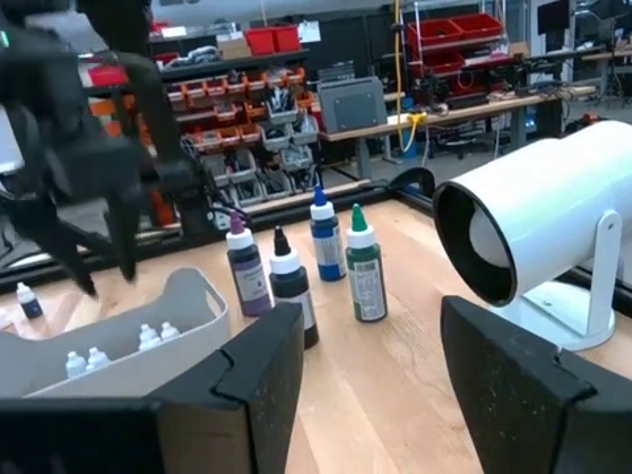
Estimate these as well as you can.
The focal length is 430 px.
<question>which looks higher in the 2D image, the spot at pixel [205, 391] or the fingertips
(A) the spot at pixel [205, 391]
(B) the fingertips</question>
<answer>(B)</answer>
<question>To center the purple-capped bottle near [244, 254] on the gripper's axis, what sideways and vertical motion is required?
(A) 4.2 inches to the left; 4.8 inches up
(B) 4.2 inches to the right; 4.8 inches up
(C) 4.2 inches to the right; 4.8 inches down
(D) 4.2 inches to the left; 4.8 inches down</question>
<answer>(D)</answer>
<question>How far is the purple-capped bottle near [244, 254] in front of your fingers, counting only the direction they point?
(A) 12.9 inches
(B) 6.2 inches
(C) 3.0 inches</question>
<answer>(A)</answer>
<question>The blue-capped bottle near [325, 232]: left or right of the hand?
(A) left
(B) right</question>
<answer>(A)</answer>
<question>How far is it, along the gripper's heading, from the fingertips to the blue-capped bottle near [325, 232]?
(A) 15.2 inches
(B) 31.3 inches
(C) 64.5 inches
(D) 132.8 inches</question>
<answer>(A)</answer>
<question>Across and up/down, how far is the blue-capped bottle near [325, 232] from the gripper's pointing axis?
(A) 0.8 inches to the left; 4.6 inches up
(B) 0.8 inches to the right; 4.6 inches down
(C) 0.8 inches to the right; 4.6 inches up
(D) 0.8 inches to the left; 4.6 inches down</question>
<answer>(D)</answer>
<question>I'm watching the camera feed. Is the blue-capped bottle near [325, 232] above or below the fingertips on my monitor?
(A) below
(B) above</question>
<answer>(B)</answer>
